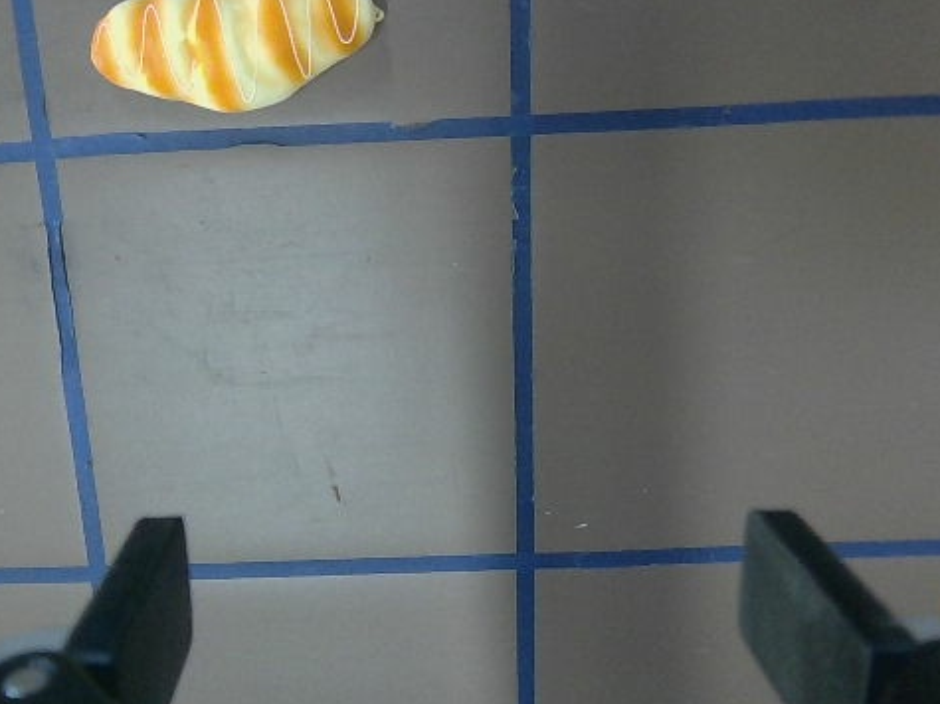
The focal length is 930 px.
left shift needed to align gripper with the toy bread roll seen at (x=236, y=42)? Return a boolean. true
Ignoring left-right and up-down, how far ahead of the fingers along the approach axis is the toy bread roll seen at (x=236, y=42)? approximately 27.4 centimeters
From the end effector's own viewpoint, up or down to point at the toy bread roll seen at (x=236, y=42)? up
